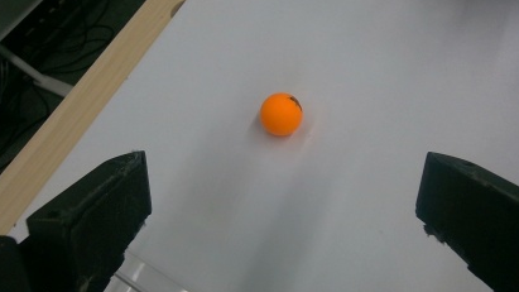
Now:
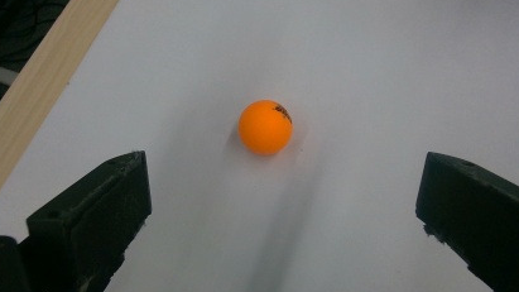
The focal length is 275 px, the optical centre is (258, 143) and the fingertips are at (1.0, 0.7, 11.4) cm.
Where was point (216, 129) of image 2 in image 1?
[241, 117]
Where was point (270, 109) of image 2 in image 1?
[286, 98]
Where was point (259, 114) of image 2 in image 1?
[277, 101]
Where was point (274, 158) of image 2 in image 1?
[286, 142]
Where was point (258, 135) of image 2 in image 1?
[275, 118]
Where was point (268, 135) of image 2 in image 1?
[283, 118]
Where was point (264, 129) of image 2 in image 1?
[280, 113]
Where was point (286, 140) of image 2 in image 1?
[296, 124]
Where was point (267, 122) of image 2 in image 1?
[282, 108]
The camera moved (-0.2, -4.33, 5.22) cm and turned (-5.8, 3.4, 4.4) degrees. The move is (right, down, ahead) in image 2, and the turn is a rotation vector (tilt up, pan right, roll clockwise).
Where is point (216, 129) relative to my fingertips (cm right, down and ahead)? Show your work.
In image 1: (241, 117)
Lens distortion: small
With the camera's turn undone = (241, 117) rotated by (5.8, -3.4, -4.4) degrees = (221, 90)
Shift in y = 90 - 129 = -39 px
Pixels from centre = 90 - 143 = -53 px
Depth = (focal length * move down - pixels from centre * move ahead) / shift = (275 * (-4.33) - (-53) * 5.22) / (-39) = (-1190.75 - (-276.66)) / (-39) = -914.09 / (-39) = 23.4 cm
Right of the camera = (x - centre x) * depth / focal length = (216 - 258) * 23.4 / 275 = -3.6 cm
Down from the camera = (y - centre y) * depth / focal length = (129 - 143) * 23.4 / 275 = -1.2 cm
From the fingertips = (right, down, depth) - fingertips = (-3.6, -1.2, 23.4) - (1.0, 0.7, 11.4) = (-4.6, -1.9, 12.0) cm
Between the fingers? no
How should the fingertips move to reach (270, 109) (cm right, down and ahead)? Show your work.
In image 1: (286, 98)
Lens distortion: small
With the camera's turn undone = (286, 98) rotated by (5.8, -3.4, -4.4) degrees = (265, 68)
Shift in y = 68 - 109 = -41 px
Pixels from centre = 68 - 143 = -75 px
Depth = (focal length * move down - pixels from centre * move ahead) / shift = (275 * (-4.33) - (-75) * 5.22) / (-41) = (-1190.75 - (-391.5)) / (-41) = -799.25 / (-41) = 19.5 cm
Right of the camera = (x - centre x) * depth / focal length = (270 - 258) * 19.5 / 275 = 0.9 cm
Down from the camera = (y - centre y) * depth / focal length = (109 - 143) * 19.5 / 275 = -2.4 cm
From the fingertips = (right, down, depth) - fingertips = (0.9, -2.4, 19.5) - (1.0, 0.7, 11.4) = (-0.1, -3.1, 8.1) cm
Between the fingers? no
